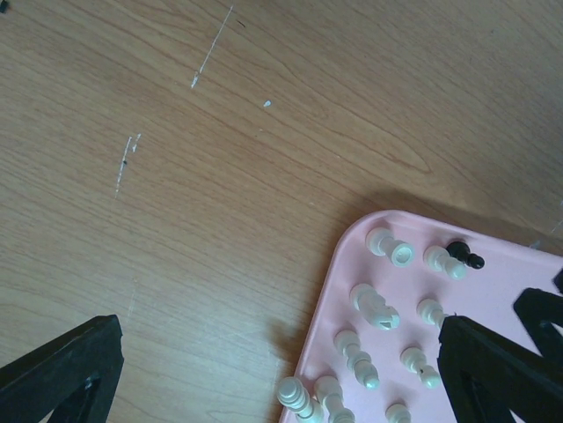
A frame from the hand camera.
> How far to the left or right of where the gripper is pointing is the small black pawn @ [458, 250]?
Right by 11.2 centimetres
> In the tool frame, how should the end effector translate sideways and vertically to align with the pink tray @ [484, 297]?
Right by 14.0 centimetres and down by 7.9 centimetres
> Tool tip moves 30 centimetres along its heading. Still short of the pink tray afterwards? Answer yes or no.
No
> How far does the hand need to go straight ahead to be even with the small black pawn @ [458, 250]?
~11.3 centimetres
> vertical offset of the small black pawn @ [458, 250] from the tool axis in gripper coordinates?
Down by 4.0 centimetres
